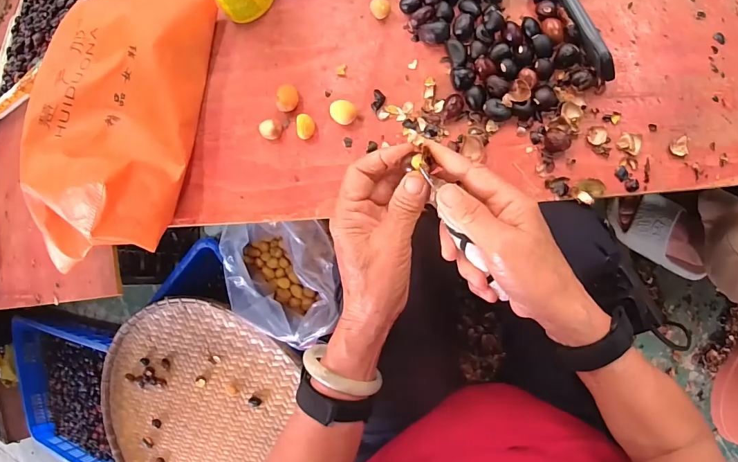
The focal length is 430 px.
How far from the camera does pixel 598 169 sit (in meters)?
0.340

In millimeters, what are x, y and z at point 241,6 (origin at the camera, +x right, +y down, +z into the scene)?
(-150, -243, 414)

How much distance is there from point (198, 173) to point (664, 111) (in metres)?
0.492

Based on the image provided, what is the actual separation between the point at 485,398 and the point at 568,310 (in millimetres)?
179

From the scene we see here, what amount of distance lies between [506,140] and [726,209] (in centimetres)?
27.9

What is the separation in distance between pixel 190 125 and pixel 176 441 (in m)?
0.640

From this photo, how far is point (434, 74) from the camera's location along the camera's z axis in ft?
1.267

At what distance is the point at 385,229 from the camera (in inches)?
11.76

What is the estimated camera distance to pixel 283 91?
1.334ft

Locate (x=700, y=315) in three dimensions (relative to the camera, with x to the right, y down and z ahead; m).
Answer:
(0.634, 0.185, 0.633)

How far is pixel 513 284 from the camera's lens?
260 millimetres

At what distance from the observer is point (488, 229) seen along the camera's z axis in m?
0.258

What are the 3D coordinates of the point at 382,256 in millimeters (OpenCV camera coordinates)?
(9, 18, 293)

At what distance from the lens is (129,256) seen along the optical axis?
688 millimetres

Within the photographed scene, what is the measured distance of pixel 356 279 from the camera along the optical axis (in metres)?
0.301

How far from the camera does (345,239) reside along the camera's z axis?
0.999 feet
